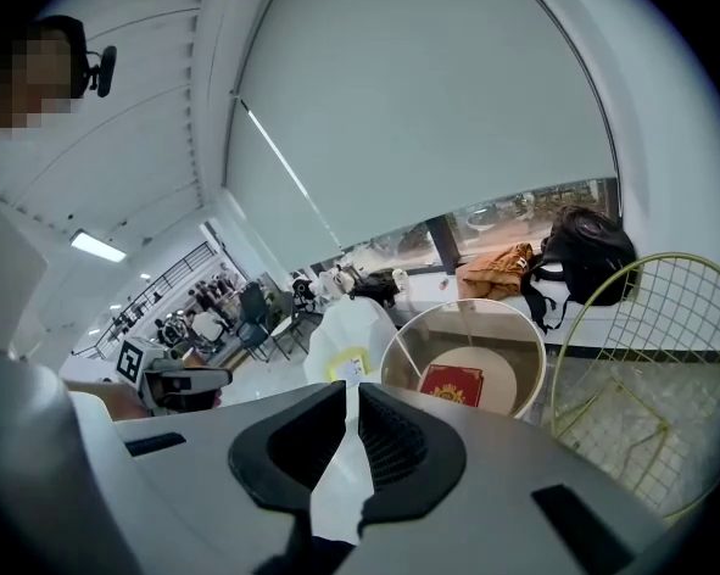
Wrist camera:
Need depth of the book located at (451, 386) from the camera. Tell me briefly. It's 0.46 m away.
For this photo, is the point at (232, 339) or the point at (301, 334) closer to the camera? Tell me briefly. The point at (301, 334) is nearer the lens.
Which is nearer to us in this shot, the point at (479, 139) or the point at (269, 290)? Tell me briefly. The closer one is the point at (479, 139).
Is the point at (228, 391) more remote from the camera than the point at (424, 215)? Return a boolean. true
